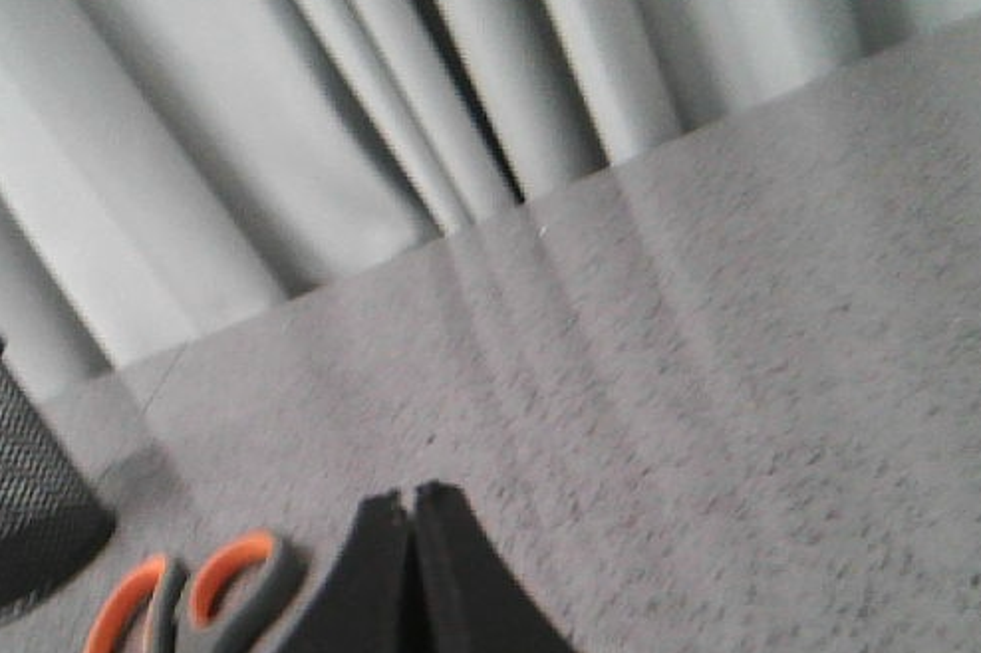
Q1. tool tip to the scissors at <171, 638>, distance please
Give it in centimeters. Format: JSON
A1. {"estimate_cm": 22.7}

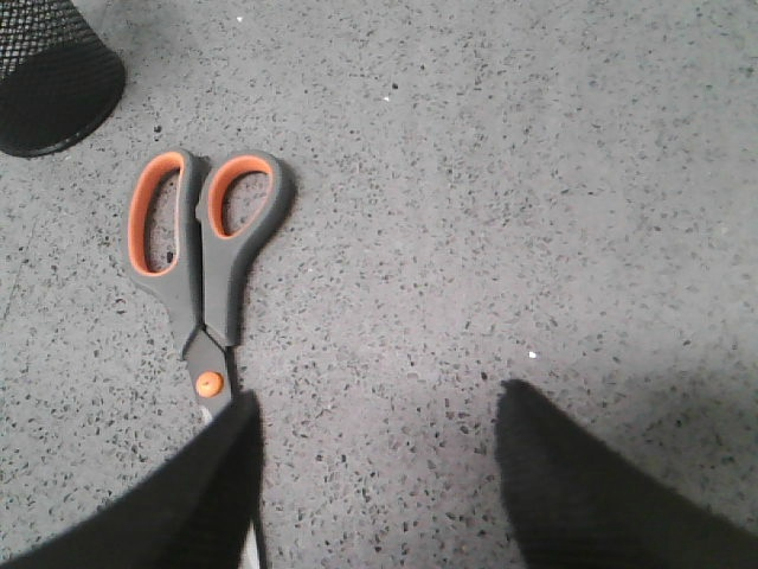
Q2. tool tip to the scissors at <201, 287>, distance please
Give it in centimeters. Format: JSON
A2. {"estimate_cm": 15.5}

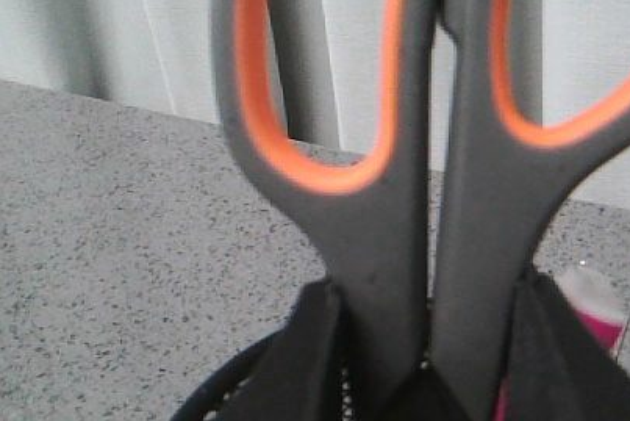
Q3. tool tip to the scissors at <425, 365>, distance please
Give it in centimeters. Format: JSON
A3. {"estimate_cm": 1.1}

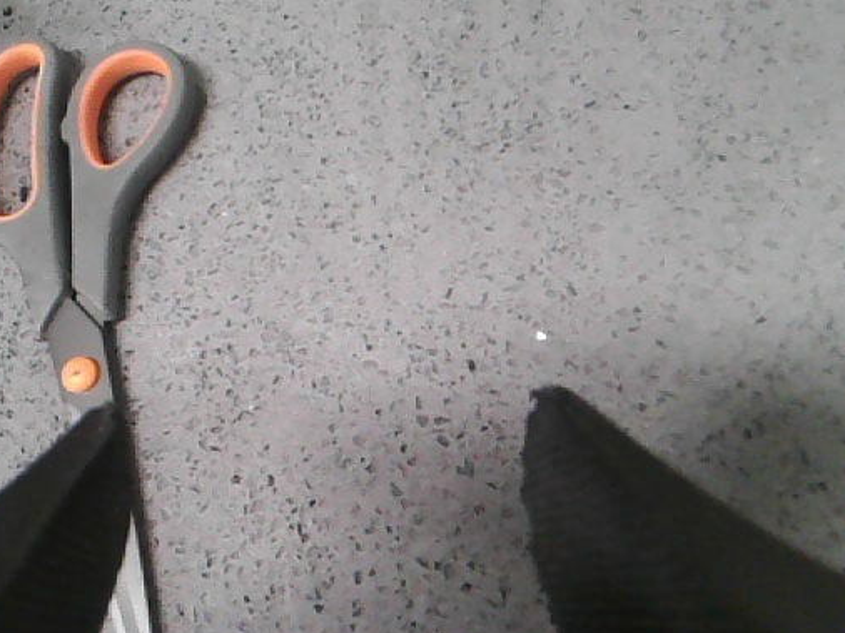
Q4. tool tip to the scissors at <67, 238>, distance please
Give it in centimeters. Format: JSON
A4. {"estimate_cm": 15.4}

